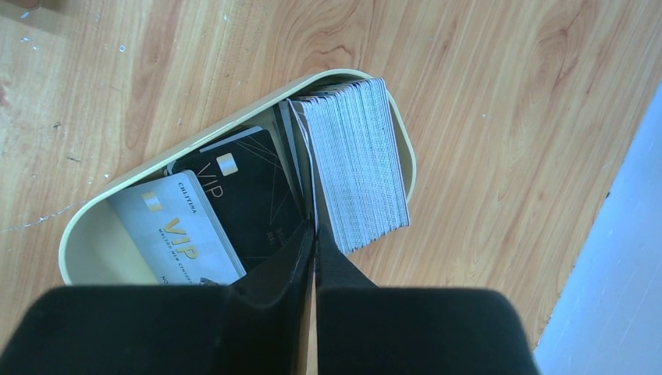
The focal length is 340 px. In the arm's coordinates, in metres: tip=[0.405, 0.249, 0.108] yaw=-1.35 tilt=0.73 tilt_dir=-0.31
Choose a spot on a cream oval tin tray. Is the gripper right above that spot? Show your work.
Cream oval tin tray: at (100, 255)
Going straight down, the gripper lands at: (280, 197)
Error right in the picture: about -0.099 m
Error up in the picture: about -0.028 m
Picture right, in the arm's axes = (cos(yaw), sin(yaw)) = (cos(-1.35), sin(-1.35)) = (0.219, -0.976)
Picture up, in the arm's axes = (-sin(yaw), cos(yaw)) = (0.976, 0.219)
Move = error right * picture right + error up * picture up = -0.099 * (0.219, -0.976) + (-0.028) * (0.976, 0.219) = (-0.049, 0.090) m
Goal = tip + move = (0.405, 0.249) + (-0.049, 0.090) = (0.356, 0.339) m
Length of the move = sqrt((-0.049)^2 + 0.090^2) = 0.102 m
Lined up (within 0.02 m)? 0.102 >= 0.02, so no
